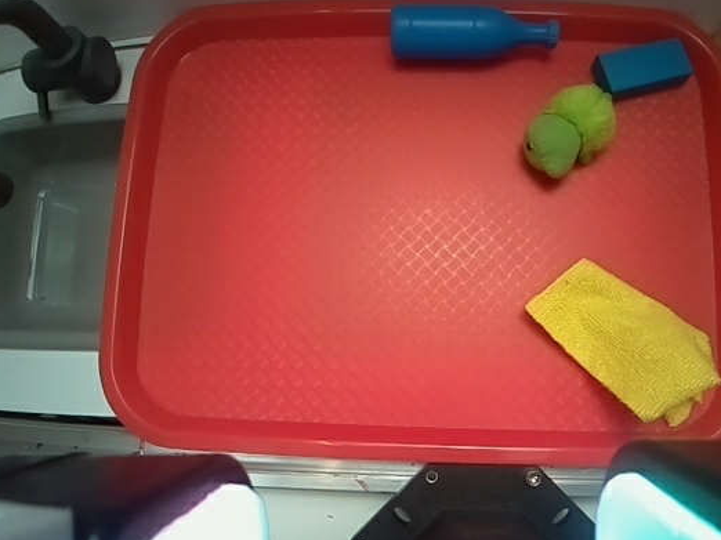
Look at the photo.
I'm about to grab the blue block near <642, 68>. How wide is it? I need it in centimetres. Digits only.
3.2

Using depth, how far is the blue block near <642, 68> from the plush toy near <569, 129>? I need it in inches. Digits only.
2.9

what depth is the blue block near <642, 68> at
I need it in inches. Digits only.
11.6

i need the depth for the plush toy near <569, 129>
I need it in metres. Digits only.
0.284

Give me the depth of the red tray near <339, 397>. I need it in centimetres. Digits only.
29.5

